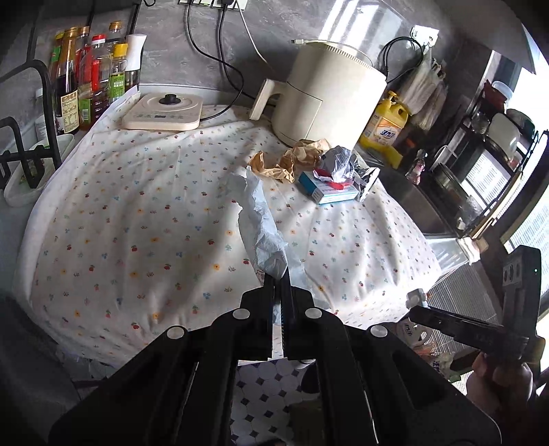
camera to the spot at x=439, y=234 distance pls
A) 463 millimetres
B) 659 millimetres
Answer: A)
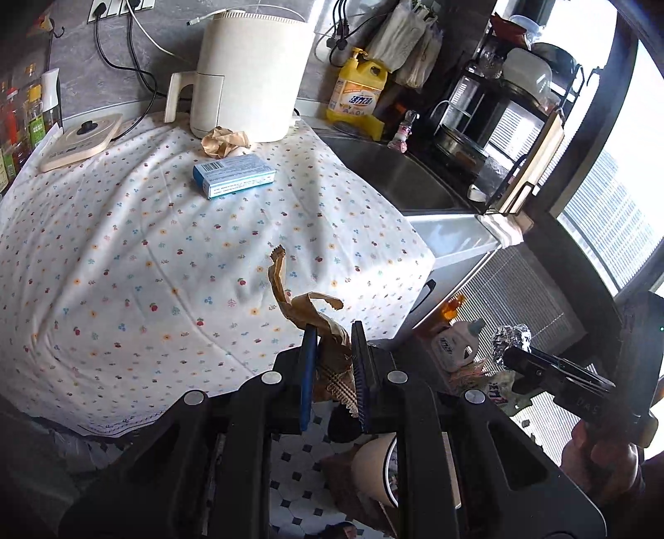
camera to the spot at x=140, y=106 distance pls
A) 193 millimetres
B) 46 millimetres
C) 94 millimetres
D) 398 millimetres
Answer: D)
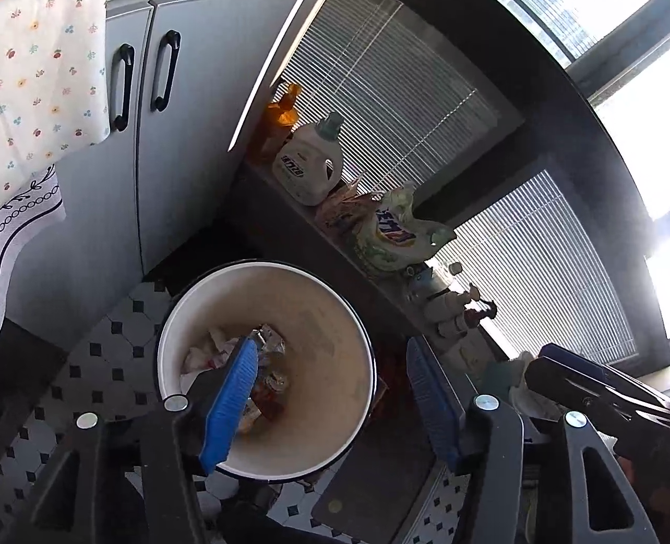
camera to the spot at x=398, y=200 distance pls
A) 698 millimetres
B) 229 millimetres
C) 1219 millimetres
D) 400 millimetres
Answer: A)
